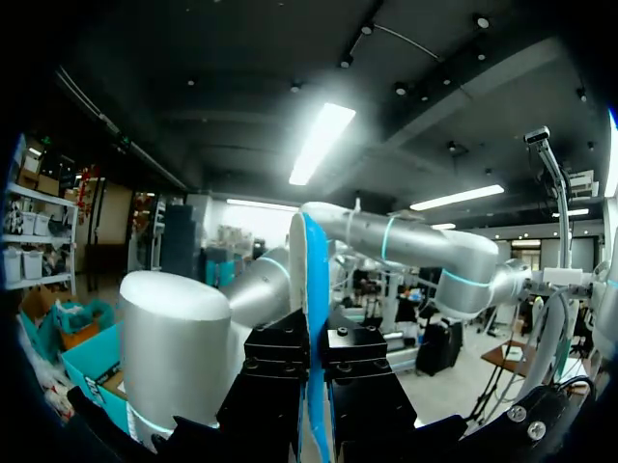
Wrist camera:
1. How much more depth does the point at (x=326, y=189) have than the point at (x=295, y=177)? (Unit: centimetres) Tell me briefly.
The point at (x=326, y=189) is 168 centimetres farther back.
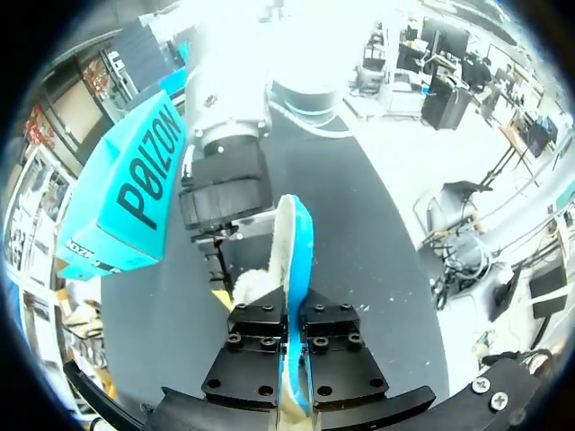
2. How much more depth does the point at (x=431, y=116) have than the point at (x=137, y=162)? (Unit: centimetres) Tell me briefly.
The point at (x=431, y=116) is 116 centimetres farther back.
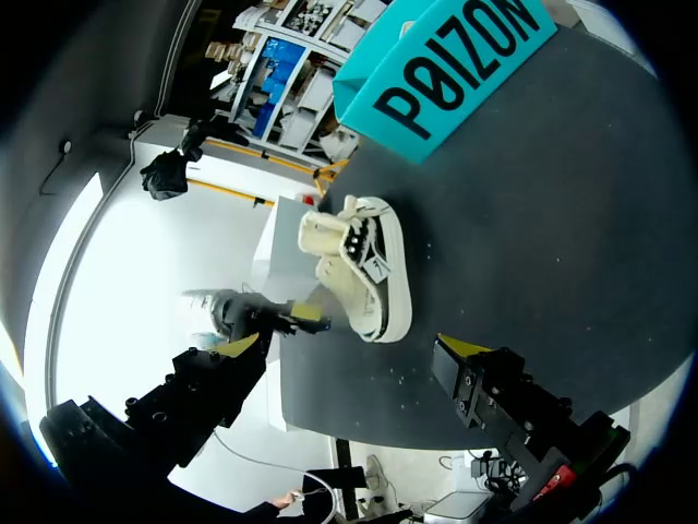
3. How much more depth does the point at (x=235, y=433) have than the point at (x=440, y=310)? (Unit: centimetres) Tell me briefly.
The point at (x=235, y=433) is 81 centimetres farther back.
